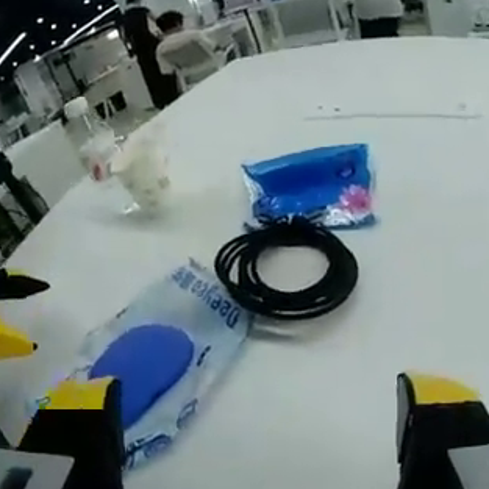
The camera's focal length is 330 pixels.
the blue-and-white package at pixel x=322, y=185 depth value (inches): 12.3
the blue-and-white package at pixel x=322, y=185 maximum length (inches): 4.8
